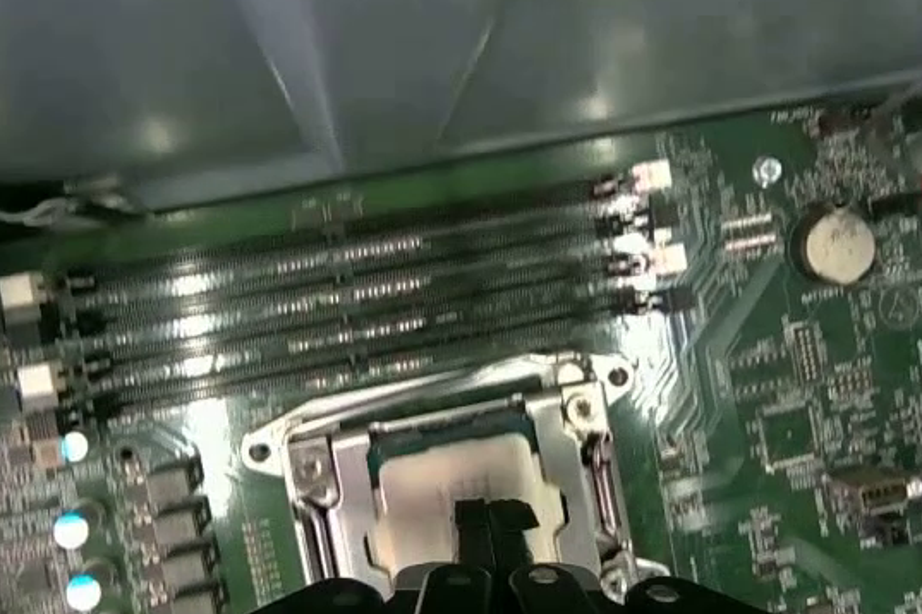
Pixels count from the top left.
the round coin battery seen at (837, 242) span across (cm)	2.3
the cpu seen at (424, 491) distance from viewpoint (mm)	167
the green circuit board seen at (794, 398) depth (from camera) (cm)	18.6
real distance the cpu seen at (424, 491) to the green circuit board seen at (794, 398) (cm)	10.4
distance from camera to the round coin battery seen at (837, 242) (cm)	18.1
